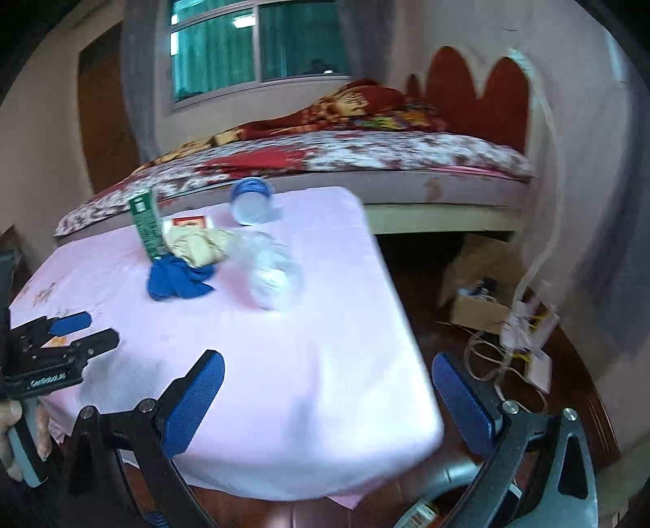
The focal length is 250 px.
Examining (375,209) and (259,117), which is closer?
(375,209)

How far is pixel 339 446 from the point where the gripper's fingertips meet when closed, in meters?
0.083

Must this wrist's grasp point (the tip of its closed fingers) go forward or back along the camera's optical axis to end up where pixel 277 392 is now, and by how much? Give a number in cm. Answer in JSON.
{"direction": "forward", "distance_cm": 5.1}

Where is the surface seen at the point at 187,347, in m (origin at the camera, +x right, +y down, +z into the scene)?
(-0.142, 0.069, 0.219)

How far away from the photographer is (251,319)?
0.805 ft

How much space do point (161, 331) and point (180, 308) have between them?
4.0 cm

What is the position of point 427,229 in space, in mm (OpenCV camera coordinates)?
(315, -160, 730)

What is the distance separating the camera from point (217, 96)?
1.461 meters

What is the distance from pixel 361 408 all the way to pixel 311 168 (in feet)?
1.846

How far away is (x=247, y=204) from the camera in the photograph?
402 mm

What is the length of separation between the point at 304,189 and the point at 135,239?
44.6 centimetres

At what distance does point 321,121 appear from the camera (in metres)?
1.254

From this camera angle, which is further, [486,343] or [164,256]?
[486,343]

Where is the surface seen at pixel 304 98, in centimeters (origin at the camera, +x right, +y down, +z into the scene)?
(-18.2, -141.7, 157.0)

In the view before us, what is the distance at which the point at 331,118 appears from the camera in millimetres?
1228

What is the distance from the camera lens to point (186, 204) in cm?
59.9

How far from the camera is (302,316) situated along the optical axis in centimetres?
24.5

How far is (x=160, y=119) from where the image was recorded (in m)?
1.448

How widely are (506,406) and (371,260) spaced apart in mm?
264

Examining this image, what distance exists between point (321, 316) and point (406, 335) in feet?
0.277

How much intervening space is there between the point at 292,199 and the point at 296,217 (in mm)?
100

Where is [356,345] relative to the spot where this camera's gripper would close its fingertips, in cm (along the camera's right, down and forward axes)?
(2.4, 2.0, 8.2)

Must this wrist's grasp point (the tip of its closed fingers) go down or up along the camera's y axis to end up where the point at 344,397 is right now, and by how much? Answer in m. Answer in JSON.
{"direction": "down", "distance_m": 0.052}

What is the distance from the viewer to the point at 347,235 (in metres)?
0.372

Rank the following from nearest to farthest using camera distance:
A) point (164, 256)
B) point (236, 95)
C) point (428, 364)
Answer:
point (164, 256) < point (428, 364) < point (236, 95)

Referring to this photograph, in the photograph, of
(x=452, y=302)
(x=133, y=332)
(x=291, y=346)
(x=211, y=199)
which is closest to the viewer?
(x=291, y=346)

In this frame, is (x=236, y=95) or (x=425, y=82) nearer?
(x=425, y=82)
